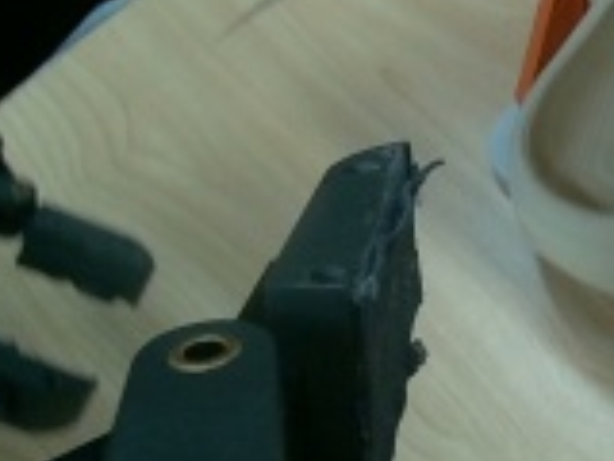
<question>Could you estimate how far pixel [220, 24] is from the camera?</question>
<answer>It's 44.5 centimetres away.</answer>
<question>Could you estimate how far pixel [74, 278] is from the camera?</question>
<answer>It's 29.7 centimetres away.</answer>
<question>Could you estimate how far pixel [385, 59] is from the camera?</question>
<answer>It's 39.0 centimetres away.</answer>
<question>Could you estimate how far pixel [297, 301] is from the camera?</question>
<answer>It's 7.4 centimetres away.</answer>
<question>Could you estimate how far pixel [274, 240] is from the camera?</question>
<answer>It's 36.6 centimetres away.</answer>
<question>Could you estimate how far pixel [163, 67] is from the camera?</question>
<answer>It's 44.6 centimetres away.</answer>
